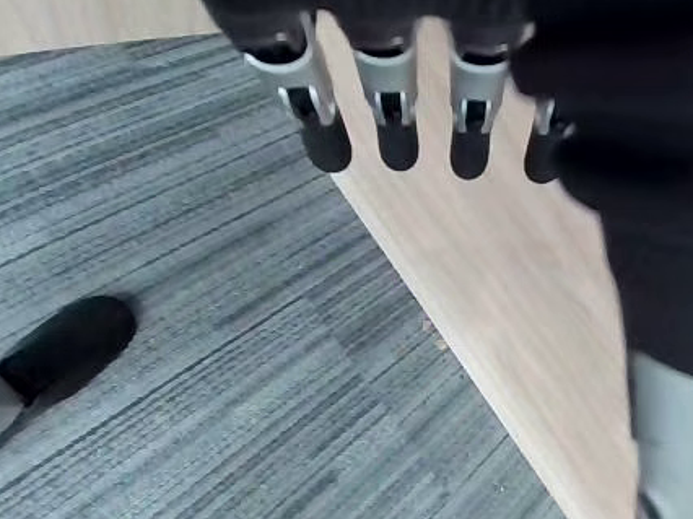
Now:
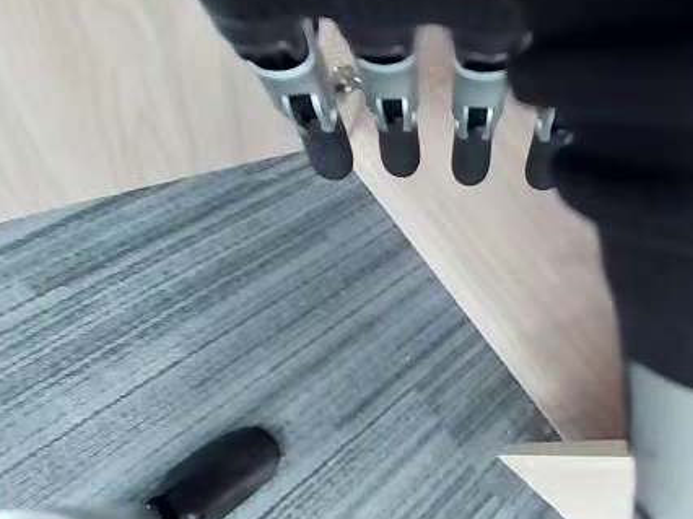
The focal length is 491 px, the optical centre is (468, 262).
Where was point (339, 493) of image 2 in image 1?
[214, 391]
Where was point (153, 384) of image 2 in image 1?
[11, 268]
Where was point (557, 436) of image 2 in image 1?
[450, 354]
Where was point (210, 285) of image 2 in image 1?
[81, 171]
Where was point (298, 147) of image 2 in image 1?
[184, 31]
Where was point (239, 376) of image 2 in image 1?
[110, 267]
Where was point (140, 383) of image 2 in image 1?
out of view
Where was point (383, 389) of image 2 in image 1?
[270, 294]
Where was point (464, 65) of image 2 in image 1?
on the gripper
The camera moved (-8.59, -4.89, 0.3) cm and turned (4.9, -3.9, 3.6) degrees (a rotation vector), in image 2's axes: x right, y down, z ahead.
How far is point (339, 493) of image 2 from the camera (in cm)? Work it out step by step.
In image 1: (214, 391)
Lens distortion: small
Without the rotation = (214, 391) rotated by (-4.9, 3.9, -3.6) degrees = (258, 447)
Parallax in x = 258 − 339 = -81 px
Pixels from centre = 258 − 468 = -210 px
Depth = (focal length × move right − pixels from centre × move ahead) ÷ parallax = (491 × (-8.59) − (-210) × 0.3) ÷ (-81) = (-4217.69 − (-63)) ÷ (-81) = -4154.69 ÷ (-81) = 51.3 cm
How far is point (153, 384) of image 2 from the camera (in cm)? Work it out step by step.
In image 1: (11, 268)
Lens distortion: small
Without the rotation = (11, 268) rotated by (-4.9, 3.9, -3.6) degrees = (69, 335)
Parallax in x = 69 − 153 = -84 px
Pixels from centre = 69 − 468 = -399 px
Depth = (focal length × move right − pixels from centre × move ahead) ÷ parallax = (491 × (-8.59) − (-399) × 0.3) ÷ (-84) = (-4217.69 − (-119.7)) ÷ (-84) = -4097.99 ÷ (-84) = 48.8 cm
